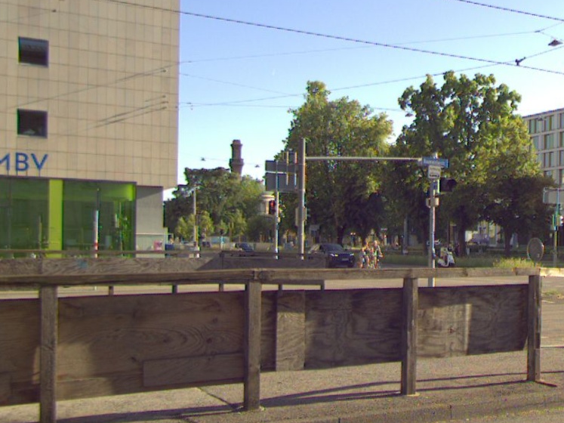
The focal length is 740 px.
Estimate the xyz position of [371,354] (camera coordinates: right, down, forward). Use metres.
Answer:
(0.78, 1.18, 6.32)

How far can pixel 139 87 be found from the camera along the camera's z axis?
1581 inches

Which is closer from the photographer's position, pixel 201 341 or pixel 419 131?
pixel 201 341

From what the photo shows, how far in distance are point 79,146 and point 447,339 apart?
34634mm

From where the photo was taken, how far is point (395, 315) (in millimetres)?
6321

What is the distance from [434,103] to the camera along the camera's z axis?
65708 mm

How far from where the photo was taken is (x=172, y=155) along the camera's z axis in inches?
1600

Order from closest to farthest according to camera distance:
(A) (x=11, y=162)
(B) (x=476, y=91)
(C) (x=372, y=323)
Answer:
(C) (x=372, y=323), (A) (x=11, y=162), (B) (x=476, y=91)

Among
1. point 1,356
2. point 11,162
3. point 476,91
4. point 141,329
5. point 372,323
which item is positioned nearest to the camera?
point 1,356

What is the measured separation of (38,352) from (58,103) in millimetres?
35178

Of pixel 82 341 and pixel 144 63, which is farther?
pixel 144 63

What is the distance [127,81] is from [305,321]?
3553 cm

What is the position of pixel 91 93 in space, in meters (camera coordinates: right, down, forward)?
(-9.24, -5.63, 39.35)

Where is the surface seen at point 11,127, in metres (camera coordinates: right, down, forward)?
(-12.54, -3.78, 38.05)

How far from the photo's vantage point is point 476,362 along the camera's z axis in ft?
25.8

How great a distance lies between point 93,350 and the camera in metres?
5.48

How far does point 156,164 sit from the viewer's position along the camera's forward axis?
40.4 meters

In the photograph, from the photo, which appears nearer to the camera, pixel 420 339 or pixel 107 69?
pixel 420 339

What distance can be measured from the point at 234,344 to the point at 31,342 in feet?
4.62

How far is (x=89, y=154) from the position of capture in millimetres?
39242

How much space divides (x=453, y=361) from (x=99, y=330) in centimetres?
404

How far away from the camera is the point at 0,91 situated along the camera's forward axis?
1494 inches

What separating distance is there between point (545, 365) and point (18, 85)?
115 ft
